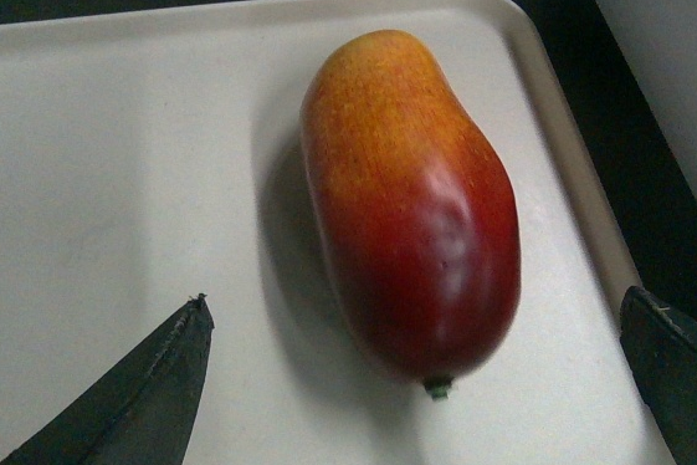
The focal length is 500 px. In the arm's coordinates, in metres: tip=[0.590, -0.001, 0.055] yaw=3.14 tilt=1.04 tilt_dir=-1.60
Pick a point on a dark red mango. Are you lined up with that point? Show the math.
Dark red mango: at (409, 205)
Where the gripper would land if lowered vertically: (401, 347)
Error right in the picture ≈ 0.003 m
Error up in the picture ≈ 0.031 m
Picture right, in the arm's axes = (cos(yaw), sin(yaw)) = (cos(3.14), sin(3.14)) = (-1.000, 0.002)
Picture up, in the arm's axes = (-sin(yaw), cos(yaw)) = (-0.002, -1.000)
Move = error right · picture right + error up · picture up = 0.003 · (-1.000, 0.002) + 0.031 · (-0.002, -1.000) = (-0.003, -0.031) m
New position = tip + move = (0.590, -0.001) + (-0.003, -0.031) = (0.587, -0.032) m
Distance to move = √((-0.003)² + (-0.031)²) = 0.031 m
Lined up (within 0.02 m)? 0.031 ≥ 0.02, so no
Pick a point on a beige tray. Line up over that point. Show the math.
Beige tray: at (108, 170)
Where the gripper would land if lowered vertically: (401, 347)
Error right in the picture ≈ -0.103 m
Error up in the picture ≈ 0.075 m
Picture right, in the arm's axes = (cos(yaw), sin(yaw)) = (cos(3.14), sin(3.14)) = (-1.000, 0.002)
Picture up, in the arm's axes = (-sin(yaw), cos(yaw)) = (-0.002, -1.000)
Move = error right · picture right + error up · picture up = -0.103 · (-1.000, 0.002) + 0.075 · (-0.002, -1.000) = (0.103, -0.075) m
New position = tip + move = (0.590, -0.001) + (0.103, -0.075) = (0.693, -0.076) m
Distance to move = √(0.103² + (-0.075)²) = 0.127 m
Lined up before the move (within 0.02 m)? 0.127 ≥ 0.02, so no
